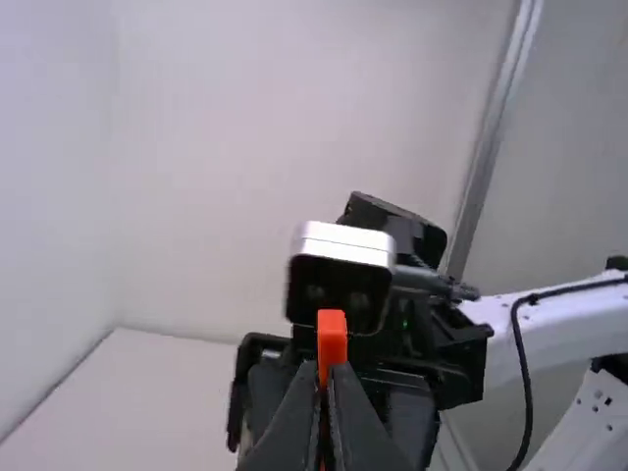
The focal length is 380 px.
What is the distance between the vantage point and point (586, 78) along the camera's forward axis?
77.3 centimetres

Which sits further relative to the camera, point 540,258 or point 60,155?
point 540,258

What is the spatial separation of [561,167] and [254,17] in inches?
28.34

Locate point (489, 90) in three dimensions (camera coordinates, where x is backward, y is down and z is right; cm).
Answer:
(-79.6, -31.1, 34.9)

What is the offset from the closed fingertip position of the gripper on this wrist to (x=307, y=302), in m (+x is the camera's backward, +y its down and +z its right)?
(-0.065, -0.008, -0.007)

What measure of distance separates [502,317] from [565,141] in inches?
27.29

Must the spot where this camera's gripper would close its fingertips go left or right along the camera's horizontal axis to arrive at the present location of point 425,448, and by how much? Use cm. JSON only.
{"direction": "right", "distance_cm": 3.9}

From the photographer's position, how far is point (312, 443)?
0.062 metres

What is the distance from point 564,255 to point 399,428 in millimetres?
917

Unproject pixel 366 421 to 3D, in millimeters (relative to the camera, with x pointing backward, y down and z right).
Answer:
(-63, 30, 7)

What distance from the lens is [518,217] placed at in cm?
86.3

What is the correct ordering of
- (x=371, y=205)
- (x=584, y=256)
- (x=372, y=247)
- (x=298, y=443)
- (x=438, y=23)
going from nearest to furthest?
(x=298, y=443) < (x=372, y=247) < (x=371, y=205) < (x=438, y=23) < (x=584, y=256)

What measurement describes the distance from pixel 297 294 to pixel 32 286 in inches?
27.10

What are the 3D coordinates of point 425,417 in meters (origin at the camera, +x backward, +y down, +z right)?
(-0.157, 0.074, 0.042)

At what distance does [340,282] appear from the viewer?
0.153 metres

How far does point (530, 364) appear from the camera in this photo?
30.3cm

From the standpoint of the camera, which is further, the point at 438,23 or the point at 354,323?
the point at 438,23

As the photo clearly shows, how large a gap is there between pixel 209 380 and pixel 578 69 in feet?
3.296

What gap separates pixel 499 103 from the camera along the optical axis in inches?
30.62

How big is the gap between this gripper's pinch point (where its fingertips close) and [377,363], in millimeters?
106

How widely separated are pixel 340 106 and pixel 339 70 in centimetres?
7.1

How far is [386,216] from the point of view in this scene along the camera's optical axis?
0.758ft

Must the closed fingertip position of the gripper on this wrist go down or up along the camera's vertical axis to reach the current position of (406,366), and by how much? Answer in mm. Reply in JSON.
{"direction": "down", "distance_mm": 31}

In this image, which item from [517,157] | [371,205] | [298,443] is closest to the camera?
[298,443]

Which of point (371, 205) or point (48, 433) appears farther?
point (48, 433)

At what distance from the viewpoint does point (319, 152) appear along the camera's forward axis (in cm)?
83.6

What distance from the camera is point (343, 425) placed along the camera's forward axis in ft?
0.204
